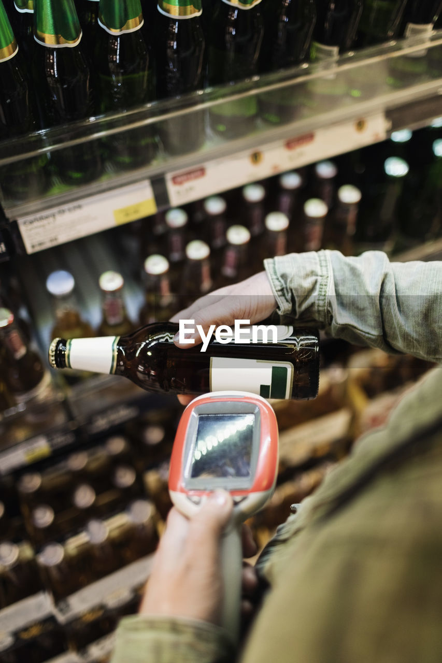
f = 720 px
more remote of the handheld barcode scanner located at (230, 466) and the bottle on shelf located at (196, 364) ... the bottle on shelf
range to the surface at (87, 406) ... 31.2 inches
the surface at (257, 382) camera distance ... 22.5 inches
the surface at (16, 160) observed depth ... 24.0 inches
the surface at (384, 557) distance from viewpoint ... 14.9 inches
